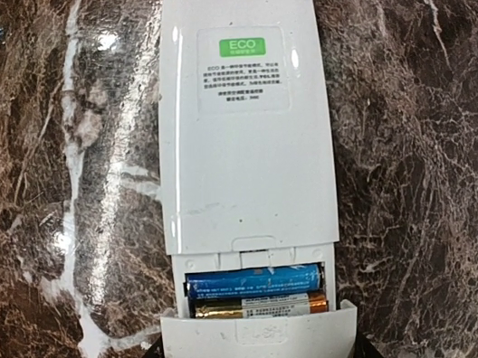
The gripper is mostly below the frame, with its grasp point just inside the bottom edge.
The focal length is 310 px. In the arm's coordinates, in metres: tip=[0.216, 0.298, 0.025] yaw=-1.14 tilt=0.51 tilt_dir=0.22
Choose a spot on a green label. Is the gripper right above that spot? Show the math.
Green label: at (244, 47)
Where the gripper would land: (260, 346)
Error right in the picture: about -0.006 m
Error up in the picture: about 0.097 m
Picture right, in the arm's axes = (cos(yaw), sin(yaw)) = (cos(-1.14), sin(-1.14)) = (0.418, -0.909)
Picture up, in the arm's axes = (-sin(yaw), cos(yaw)) = (0.909, 0.418)
Move = error right * picture right + error up * picture up = -0.006 * (0.418, -0.909) + 0.097 * (0.909, 0.418) = (0.086, 0.046) m
Target = tip + move = (0.216, 0.298) + (0.086, 0.046) = (0.302, 0.344) m
Distance to move = sqrt(0.086^2 + 0.046^2) = 0.098 m
Lined up (within 0.02 m)? 0.098 >= 0.02, so no
